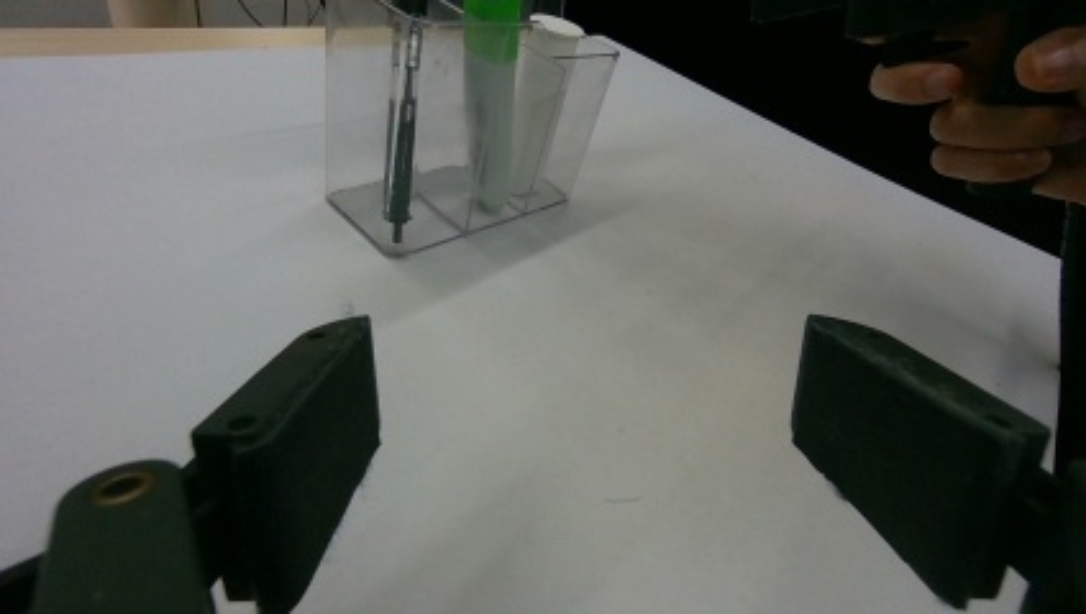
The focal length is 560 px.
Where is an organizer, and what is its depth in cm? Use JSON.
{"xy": [464, 95], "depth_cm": 21.6}
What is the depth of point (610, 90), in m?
0.507
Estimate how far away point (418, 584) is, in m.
0.148
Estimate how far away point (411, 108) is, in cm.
20.5
